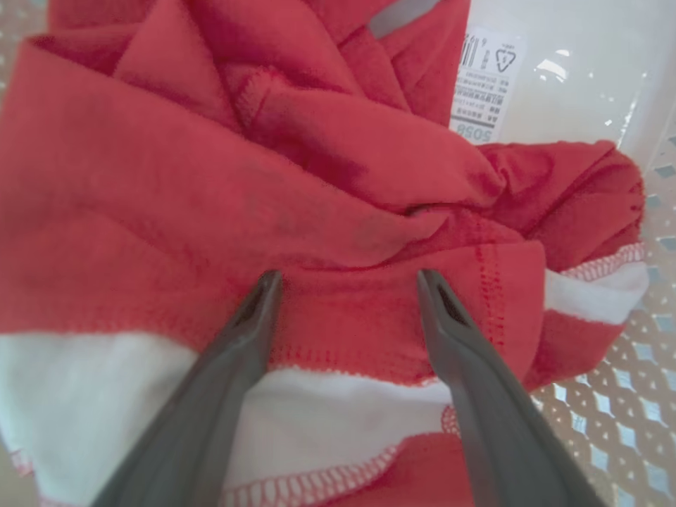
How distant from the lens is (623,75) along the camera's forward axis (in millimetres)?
134

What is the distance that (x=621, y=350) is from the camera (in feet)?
0.39

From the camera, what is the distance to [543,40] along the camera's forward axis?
142 mm

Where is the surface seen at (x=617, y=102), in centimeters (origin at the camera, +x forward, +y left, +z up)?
(13.7, -11.9, 6.5)

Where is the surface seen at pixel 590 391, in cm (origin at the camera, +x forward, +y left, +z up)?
(12.6, -10.1, -5.5)

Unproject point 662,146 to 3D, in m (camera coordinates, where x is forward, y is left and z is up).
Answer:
(0.119, -0.123, 0.041)

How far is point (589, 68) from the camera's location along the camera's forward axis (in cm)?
14.0

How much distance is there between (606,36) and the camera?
5.26 inches

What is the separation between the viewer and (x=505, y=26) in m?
0.14

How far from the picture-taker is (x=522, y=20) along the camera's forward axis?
0.458 ft

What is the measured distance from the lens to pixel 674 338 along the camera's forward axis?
0.333ft

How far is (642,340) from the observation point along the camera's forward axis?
4.41 inches
